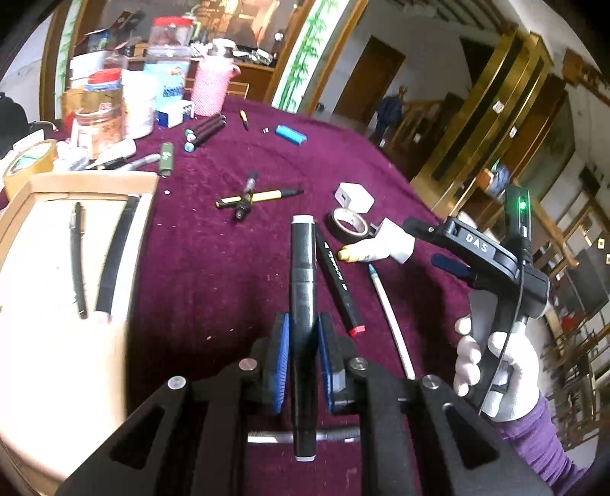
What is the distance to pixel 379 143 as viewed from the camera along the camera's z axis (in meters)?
3.051

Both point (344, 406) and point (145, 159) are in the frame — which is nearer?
point (344, 406)

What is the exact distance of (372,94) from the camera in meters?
3.956

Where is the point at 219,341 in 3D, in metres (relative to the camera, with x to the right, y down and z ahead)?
(-0.064, 0.065, 0.163)

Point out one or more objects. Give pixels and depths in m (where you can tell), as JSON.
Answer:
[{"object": "tray", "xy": [34, 244]}, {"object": "black marker", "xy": [303, 289], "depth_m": 0.120}, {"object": "table", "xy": [214, 274], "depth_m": 0.198}]

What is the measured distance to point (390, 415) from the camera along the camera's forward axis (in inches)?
2.06

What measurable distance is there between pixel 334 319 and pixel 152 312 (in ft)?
0.531

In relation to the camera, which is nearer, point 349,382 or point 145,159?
point 349,382

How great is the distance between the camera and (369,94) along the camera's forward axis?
394.8 centimetres

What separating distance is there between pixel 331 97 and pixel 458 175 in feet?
11.277

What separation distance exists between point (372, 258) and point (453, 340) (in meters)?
0.162

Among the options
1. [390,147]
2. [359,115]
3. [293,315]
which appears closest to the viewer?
[293,315]

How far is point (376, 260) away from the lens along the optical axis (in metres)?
0.284

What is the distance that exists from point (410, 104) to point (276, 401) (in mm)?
3624

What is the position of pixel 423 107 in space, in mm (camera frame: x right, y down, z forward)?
(1770, -2187, 2598)

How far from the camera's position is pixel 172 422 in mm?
46

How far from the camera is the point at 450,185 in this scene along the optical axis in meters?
1.775

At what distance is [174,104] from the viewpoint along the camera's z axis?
0.339m
